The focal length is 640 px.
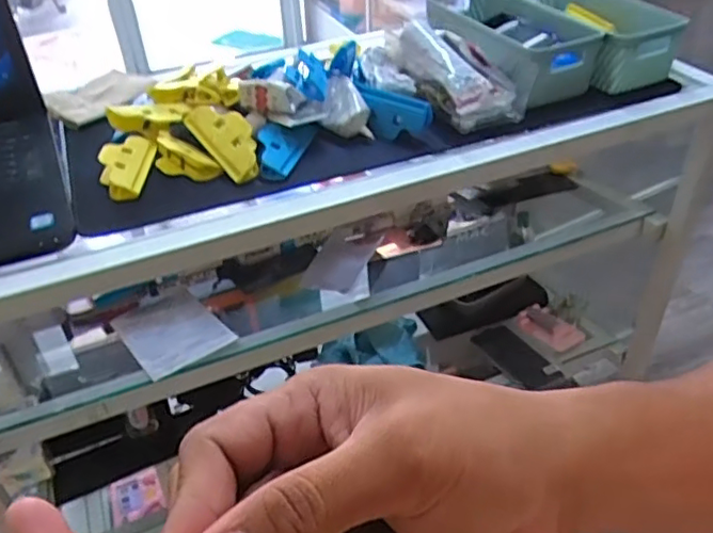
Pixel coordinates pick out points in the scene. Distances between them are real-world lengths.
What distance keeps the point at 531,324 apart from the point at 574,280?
0.132 m

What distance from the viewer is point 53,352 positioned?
0.924m

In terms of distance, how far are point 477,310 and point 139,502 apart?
67.5cm

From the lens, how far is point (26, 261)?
0.525 metres

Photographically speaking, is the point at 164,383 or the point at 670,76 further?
the point at 670,76

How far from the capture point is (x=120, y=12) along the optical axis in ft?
7.820

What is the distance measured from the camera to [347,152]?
0.656 m

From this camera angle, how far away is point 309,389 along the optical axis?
0.704ft

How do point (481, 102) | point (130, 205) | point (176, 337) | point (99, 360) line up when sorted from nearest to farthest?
point (130, 205)
point (481, 102)
point (176, 337)
point (99, 360)

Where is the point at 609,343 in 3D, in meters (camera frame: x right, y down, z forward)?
(0.414, 0.126, 1.045)

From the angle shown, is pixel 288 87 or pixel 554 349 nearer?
pixel 288 87

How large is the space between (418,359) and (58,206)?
615 millimetres

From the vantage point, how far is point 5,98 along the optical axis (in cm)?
65.5

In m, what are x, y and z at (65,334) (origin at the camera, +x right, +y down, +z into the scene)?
(-0.410, 0.096, 0.902)

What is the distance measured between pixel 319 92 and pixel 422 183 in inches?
5.60

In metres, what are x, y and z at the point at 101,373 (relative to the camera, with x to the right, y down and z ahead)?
(-0.378, 0.159, 0.950)

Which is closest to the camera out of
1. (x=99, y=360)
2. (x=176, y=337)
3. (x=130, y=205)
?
(x=130, y=205)

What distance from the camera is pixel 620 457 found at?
0.752ft

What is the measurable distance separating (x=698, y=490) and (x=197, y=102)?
0.572 m

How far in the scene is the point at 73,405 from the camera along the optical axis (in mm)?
662

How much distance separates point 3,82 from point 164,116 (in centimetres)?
16.3

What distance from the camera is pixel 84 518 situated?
1.081 meters
